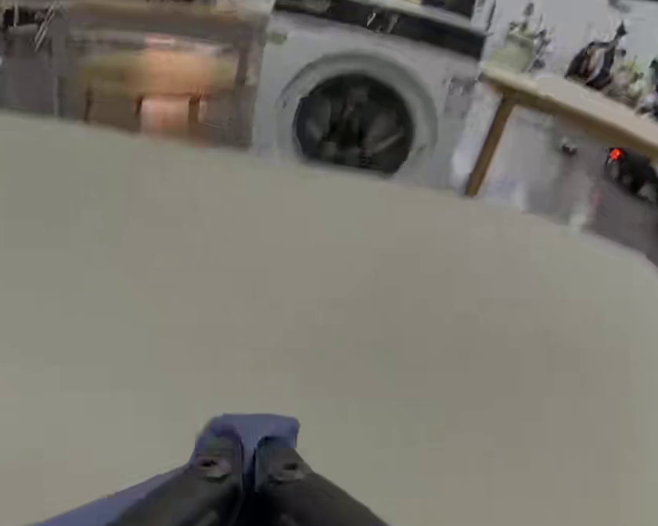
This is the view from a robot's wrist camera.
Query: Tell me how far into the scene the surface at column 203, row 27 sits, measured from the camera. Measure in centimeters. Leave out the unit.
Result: 116.8
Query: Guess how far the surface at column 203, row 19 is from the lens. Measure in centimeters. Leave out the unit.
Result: 113.8
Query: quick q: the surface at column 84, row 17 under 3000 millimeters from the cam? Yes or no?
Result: Yes
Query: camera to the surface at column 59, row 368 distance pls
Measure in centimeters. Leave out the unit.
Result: 32.3
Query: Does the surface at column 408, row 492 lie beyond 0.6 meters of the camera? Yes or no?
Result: No
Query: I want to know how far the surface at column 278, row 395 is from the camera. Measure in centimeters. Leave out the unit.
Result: 37.0
